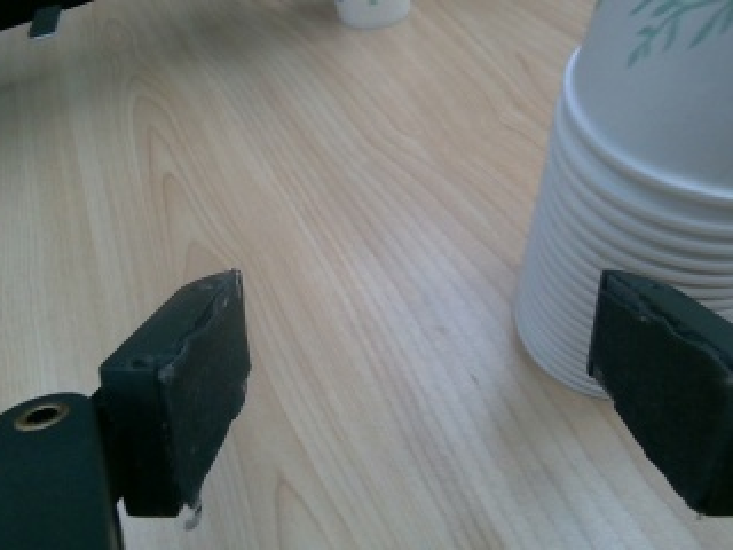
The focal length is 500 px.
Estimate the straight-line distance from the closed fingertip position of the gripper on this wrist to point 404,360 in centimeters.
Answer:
9.0

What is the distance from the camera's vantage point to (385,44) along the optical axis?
13.21 inches

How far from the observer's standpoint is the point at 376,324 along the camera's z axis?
0.688 ft

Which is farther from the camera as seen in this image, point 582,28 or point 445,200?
point 582,28

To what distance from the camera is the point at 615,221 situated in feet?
0.379

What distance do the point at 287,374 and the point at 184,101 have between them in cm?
21.3

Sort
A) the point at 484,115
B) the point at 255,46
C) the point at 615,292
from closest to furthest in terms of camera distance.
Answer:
the point at 615,292 → the point at 484,115 → the point at 255,46

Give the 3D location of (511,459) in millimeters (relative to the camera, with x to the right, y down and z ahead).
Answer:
(50, 64, 171)

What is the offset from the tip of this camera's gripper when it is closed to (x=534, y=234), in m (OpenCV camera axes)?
(0.043, -0.019, 0.049)

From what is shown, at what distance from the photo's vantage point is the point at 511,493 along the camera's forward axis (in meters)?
0.165

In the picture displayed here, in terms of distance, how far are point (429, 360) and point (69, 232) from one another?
0.663ft

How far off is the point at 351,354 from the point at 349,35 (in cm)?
24.6

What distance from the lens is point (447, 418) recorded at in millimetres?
183

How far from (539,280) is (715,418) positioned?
0.329 feet

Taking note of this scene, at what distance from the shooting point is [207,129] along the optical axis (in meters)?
0.303

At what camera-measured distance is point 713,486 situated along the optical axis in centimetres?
6.7

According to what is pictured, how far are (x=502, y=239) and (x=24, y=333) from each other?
0.223m

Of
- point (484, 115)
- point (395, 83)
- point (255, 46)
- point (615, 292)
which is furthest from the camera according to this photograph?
point (255, 46)

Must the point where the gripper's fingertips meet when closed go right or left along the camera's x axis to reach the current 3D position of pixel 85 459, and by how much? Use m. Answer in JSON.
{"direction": "left", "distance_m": 0.044}

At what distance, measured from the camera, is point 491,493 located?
6.52 inches

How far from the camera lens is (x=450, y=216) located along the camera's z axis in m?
0.239

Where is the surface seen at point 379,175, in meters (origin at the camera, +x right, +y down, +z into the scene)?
(0.007, -0.052, 0.262)

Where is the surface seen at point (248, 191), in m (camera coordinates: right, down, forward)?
(-0.063, -0.044, 0.267)

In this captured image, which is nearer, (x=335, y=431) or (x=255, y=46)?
(x=335, y=431)

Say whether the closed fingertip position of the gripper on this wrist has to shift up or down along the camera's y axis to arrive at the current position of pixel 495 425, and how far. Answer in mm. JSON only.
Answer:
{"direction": "down", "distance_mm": 48}

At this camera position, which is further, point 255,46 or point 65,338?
point 255,46

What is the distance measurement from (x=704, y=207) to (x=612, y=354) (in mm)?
40
